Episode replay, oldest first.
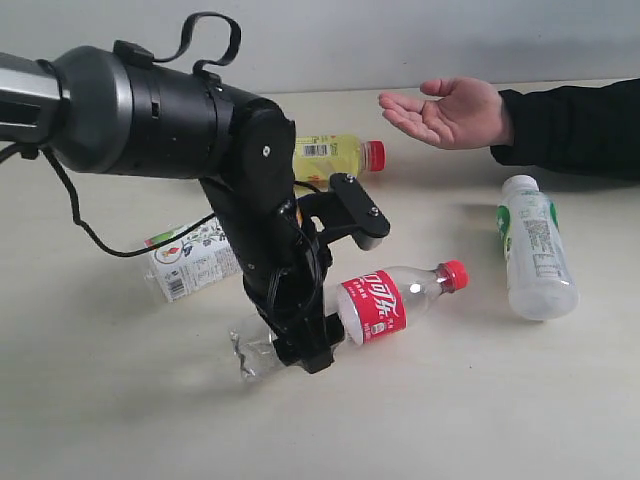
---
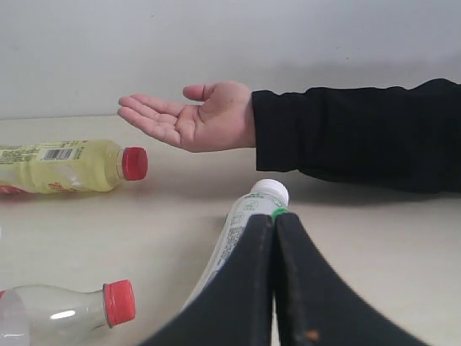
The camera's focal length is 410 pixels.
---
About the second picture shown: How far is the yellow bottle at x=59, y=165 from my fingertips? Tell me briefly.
Estimated at 43.2 centimeters.
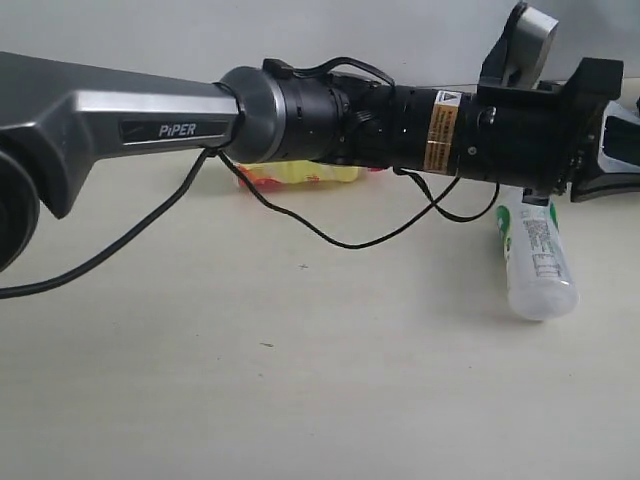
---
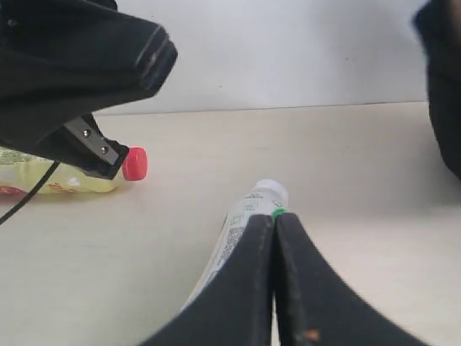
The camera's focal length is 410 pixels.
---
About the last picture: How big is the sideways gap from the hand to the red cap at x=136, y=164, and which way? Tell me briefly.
Best guess: 15.5 centimeters left.
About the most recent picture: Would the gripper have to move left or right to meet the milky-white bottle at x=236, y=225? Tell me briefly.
Hmm, left.
